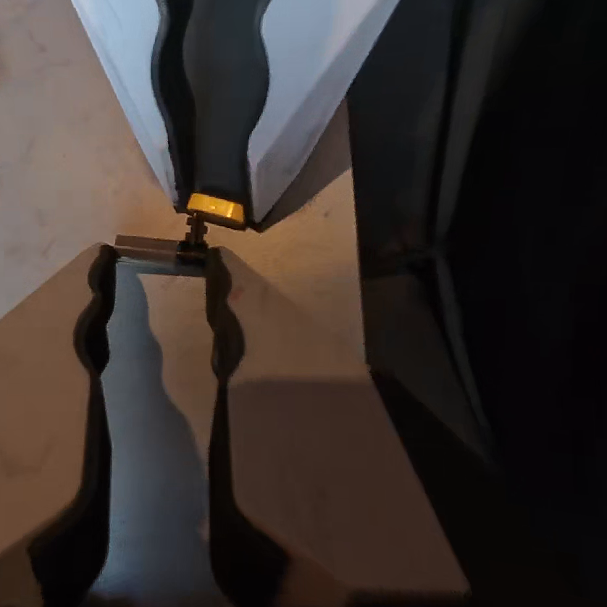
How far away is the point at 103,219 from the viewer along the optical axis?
152mm

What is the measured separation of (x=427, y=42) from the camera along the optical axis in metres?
0.244

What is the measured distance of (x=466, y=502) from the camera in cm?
8.0

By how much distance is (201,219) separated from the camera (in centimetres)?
15.1

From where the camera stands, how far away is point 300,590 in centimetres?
6.8

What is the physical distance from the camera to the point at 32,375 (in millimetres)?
85

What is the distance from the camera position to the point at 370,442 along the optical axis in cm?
8.6

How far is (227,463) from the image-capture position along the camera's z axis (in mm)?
78
